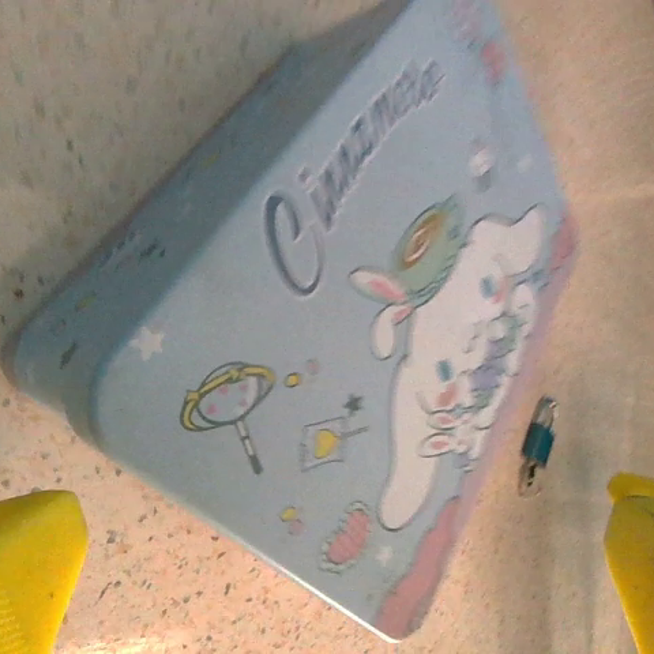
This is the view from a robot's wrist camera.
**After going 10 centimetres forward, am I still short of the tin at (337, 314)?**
nope

